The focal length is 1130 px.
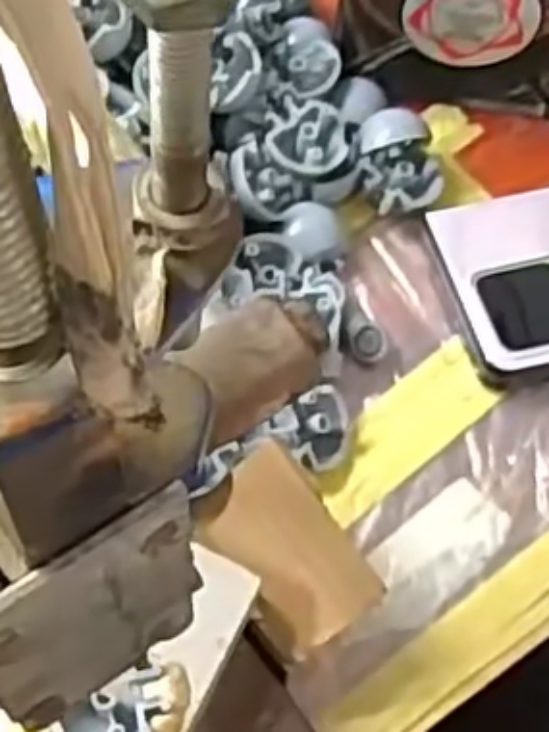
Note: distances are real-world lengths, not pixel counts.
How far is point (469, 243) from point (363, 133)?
0.072 metres

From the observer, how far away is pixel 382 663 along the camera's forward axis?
44.0 centimetres

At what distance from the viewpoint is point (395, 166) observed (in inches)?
20.92

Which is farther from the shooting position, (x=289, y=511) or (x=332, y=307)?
(x=332, y=307)

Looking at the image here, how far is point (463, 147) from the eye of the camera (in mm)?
571

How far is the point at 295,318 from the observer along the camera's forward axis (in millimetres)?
282

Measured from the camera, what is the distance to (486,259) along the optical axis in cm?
50.9

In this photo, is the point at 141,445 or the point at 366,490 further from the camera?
the point at 366,490

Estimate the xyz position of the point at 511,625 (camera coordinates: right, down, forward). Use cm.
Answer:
(9.4, 10.3, 44.9)

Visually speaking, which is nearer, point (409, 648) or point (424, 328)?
point (409, 648)

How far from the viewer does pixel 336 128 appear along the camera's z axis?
524 millimetres

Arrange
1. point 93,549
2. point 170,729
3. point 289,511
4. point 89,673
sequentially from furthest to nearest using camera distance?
point 289,511, point 170,729, point 89,673, point 93,549

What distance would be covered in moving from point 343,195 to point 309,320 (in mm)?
254

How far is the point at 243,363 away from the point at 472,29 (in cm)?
32.3

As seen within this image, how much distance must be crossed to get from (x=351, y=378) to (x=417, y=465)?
0.049m

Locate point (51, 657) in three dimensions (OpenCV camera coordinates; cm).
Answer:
(-5.0, 6.6, 25.1)

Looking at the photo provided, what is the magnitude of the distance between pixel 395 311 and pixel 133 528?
1.055 ft

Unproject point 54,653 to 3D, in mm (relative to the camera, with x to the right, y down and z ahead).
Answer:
(-50, 65, 253)

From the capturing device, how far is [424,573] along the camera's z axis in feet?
1.506

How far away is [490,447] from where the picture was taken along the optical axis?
489mm

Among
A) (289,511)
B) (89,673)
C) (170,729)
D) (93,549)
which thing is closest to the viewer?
(93,549)

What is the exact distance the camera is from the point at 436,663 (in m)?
0.440

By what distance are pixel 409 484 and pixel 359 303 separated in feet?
0.289
